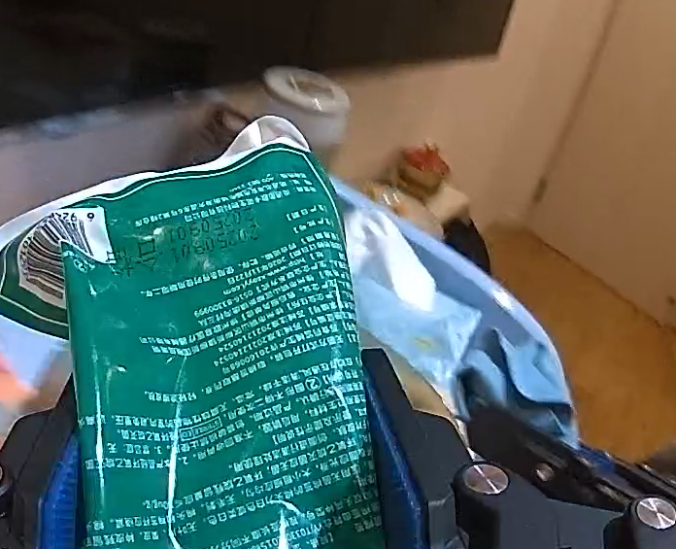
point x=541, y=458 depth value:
186 millimeters.
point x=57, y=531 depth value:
74 millimeters.
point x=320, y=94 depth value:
431 millimeters.
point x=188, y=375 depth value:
105 millimeters.
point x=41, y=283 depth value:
119 millimeters.
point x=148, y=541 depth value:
86 millimeters.
